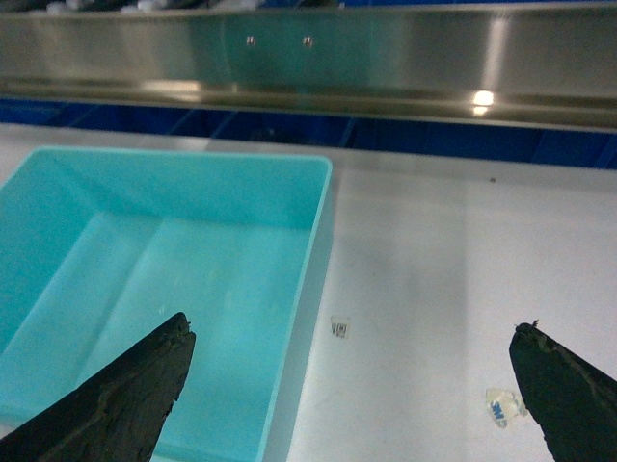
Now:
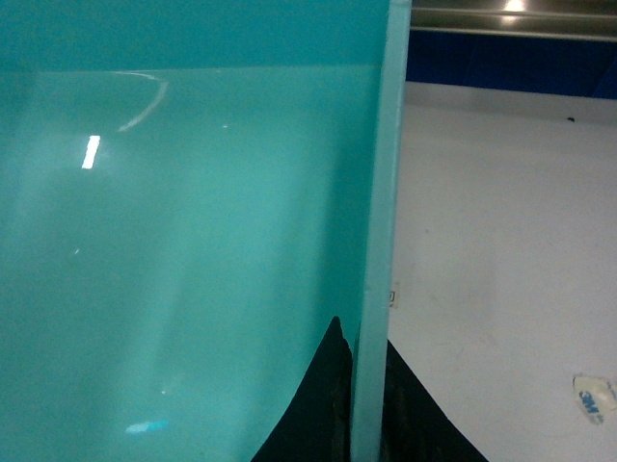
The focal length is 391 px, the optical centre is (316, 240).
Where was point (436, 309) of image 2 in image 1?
[377, 338]
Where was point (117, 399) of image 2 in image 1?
hidden
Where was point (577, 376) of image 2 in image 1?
[489, 389]
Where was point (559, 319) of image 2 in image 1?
[477, 343]
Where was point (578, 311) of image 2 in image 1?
[493, 336]
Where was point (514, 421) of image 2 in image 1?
[437, 427]
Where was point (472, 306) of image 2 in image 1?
[407, 335]
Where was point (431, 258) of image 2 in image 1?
[375, 296]
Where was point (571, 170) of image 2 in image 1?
[491, 221]
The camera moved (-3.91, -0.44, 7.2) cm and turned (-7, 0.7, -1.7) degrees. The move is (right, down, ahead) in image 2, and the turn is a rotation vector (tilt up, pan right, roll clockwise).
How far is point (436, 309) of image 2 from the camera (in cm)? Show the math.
In image 1: (377, 338)
Lens distortion: small
Without the rotation = (377, 338) rotated by (7, -0.7, 1.7) degrees = (369, 290)
Parallax in x = 369 - 436 = -67 px
Pixels from centre = 369 - 316 = 53 px
Depth = (focal length * move right - pixels from centre * move ahead) / parallax = (391 * (-3.91) - 53 * 7.2) / (-67) = (-1528.81 - 381.6) / (-67) = -1910.41 / (-67) = 28.5 cm
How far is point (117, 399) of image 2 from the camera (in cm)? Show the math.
In image 1: hidden, so can't triangulate
Estimated depth: about 17.2 cm
